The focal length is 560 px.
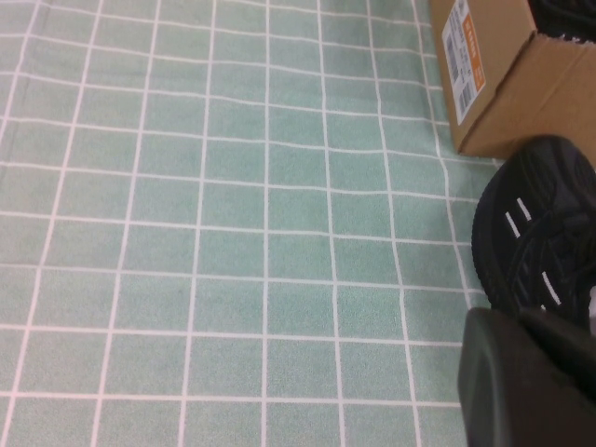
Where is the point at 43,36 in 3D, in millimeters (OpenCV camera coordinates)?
(-204, -158, 460)

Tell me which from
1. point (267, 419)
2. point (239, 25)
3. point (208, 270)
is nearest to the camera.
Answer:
point (267, 419)

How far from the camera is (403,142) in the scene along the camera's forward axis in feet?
1.516

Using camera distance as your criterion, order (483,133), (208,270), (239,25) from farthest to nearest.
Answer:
(239,25) → (483,133) → (208,270)

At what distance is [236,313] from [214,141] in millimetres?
142

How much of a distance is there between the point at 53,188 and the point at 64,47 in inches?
5.40

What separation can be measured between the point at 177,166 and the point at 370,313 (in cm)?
17.7

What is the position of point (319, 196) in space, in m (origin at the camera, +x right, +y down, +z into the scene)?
(0.019, -0.026, 0.423)

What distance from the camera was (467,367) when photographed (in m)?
0.112

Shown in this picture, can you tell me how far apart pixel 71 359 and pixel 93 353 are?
0.013 meters

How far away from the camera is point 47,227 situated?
37.7 cm

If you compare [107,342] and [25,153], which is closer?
[107,342]

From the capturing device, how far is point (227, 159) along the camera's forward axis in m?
0.427

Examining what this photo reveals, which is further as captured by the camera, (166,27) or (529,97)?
(166,27)

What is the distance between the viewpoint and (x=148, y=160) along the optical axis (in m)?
0.416

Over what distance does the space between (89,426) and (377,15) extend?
1.405 feet

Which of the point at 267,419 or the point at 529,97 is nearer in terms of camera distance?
the point at 267,419

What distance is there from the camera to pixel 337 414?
1.133 ft

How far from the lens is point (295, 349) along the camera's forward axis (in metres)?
0.361

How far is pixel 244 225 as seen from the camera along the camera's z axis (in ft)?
1.315

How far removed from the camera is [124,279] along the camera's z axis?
0.367m

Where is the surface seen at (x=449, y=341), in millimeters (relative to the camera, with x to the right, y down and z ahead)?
(104, 74, 380)

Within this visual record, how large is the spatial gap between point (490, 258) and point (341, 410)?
15.0cm
